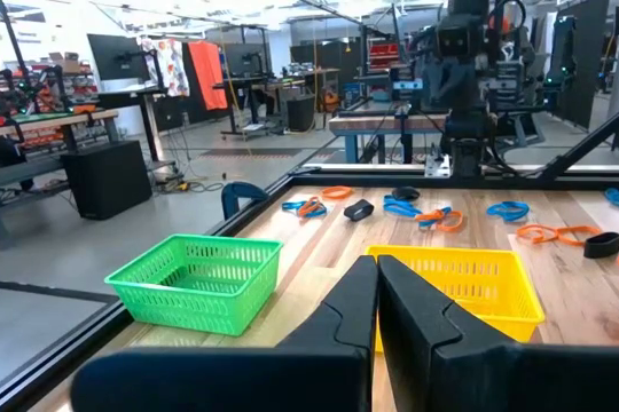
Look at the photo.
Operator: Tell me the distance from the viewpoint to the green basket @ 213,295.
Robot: 34.4 cm
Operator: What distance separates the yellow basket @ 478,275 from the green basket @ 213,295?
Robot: 26.0 cm
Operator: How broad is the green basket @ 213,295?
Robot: 15.9 cm
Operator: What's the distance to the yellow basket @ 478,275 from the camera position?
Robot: 37.8 cm
